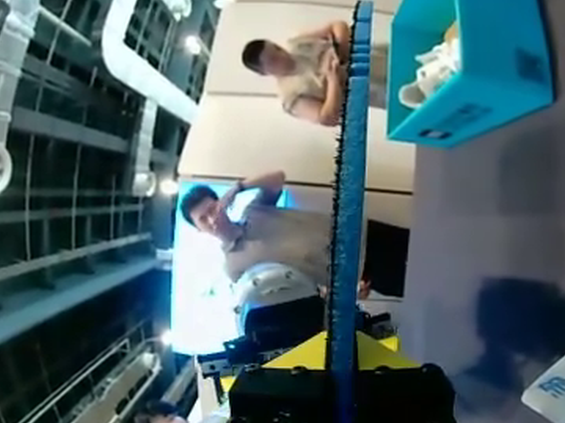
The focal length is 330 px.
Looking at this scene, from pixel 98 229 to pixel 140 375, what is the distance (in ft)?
9.912

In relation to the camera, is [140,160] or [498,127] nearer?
[498,127]

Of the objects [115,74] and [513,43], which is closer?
[513,43]

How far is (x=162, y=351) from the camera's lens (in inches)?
243.11

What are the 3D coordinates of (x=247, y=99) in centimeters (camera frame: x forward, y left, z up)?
(215.9, 25.8, 75.8)

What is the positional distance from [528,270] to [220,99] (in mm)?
2160

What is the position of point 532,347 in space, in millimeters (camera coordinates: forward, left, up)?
(300, -305, -175)

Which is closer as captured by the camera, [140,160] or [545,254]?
[545,254]

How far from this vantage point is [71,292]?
4335 mm

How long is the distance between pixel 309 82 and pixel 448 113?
1.200 metres

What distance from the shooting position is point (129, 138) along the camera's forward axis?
5.530m

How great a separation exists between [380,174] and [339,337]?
6.463 feet

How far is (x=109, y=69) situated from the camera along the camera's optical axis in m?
3.984

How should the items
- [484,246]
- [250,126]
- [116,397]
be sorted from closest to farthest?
1. [484,246]
2. [250,126]
3. [116,397]

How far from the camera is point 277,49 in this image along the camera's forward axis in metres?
1.465

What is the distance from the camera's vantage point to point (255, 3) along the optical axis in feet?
7.243

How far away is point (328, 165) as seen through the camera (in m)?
1.969

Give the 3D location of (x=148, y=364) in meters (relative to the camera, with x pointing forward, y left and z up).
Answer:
(6.050, 2.955, -3.146)

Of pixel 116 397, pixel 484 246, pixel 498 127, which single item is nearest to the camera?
pixel 498 127

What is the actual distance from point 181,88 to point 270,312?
6.245 meters

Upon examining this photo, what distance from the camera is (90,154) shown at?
4.867 meters

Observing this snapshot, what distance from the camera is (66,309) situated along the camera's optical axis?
4.239m

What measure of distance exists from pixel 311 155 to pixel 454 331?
5.138 ft
